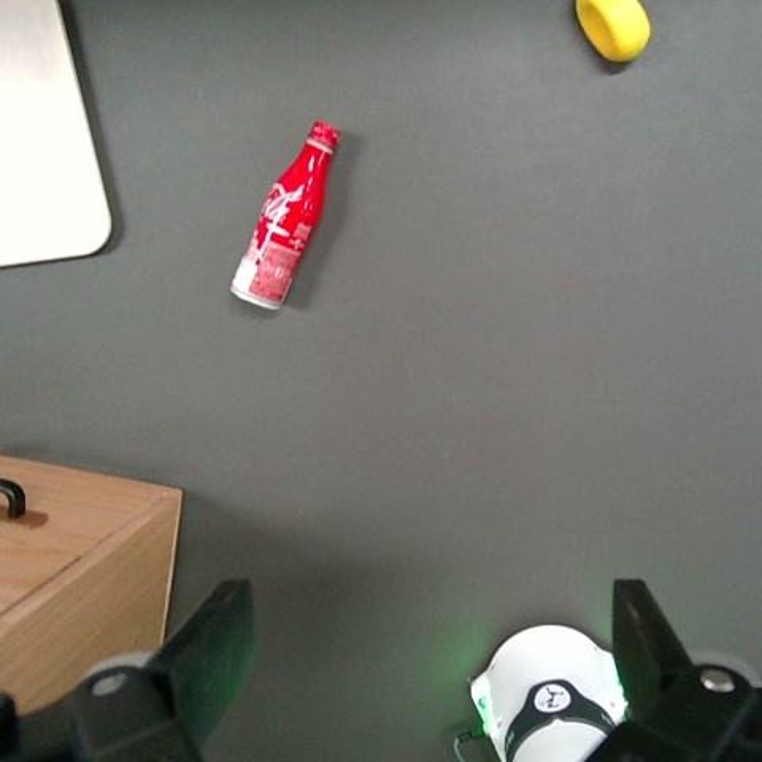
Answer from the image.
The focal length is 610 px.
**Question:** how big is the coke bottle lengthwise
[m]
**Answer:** About 0.188 meters

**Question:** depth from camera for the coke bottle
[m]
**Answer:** About 0.586 meters

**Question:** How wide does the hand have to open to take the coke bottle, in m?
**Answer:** About 0.050 meters

